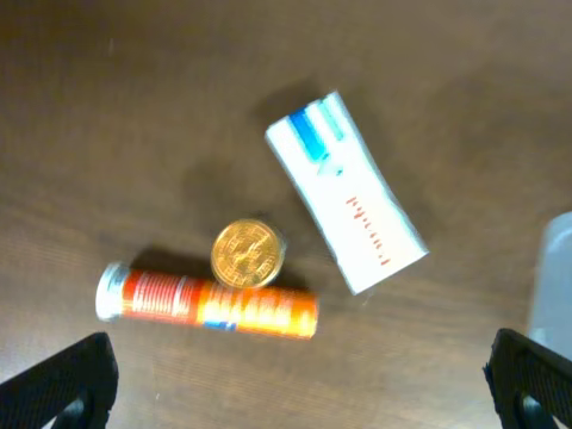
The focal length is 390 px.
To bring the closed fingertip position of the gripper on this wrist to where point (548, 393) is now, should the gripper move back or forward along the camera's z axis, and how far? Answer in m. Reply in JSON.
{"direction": "back", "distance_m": 0.024}

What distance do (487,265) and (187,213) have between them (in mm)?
214

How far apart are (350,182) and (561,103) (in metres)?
0.175

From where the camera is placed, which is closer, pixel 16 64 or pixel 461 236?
pixel 461 236

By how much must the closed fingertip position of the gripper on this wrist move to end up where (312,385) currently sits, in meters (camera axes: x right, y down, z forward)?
(0.014, 0.083, 0.168)

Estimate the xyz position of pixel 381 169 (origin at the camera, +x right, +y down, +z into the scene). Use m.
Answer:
(0.069, -0.032, 0.273)

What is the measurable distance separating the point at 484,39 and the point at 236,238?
233 millimetres

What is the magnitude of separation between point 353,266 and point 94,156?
0.198 metres

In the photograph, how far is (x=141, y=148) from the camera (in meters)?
0.283

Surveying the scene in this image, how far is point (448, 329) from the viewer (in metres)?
0.261

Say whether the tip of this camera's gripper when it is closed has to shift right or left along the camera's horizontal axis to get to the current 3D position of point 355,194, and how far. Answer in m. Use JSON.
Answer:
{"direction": "right", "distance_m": 0.040}

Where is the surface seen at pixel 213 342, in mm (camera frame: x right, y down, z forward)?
(-49, 88, 269)

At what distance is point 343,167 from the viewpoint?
0.245 metres

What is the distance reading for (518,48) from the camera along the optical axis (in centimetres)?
27.6

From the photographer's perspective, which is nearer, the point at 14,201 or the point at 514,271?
the point at 514,271

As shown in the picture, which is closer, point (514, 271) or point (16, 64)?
point (514, 271)

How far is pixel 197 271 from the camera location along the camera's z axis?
0.896 ft

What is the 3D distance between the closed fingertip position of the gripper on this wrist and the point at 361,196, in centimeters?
16.0

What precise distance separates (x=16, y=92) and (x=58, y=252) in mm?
122

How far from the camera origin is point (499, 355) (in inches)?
3.48

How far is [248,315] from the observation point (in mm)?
240

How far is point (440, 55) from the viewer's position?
0.913ft

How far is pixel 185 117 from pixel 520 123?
0.797ft

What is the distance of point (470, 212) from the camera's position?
0.878ft

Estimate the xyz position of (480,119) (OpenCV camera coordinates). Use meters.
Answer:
(0.142, -0.069, 0.273)
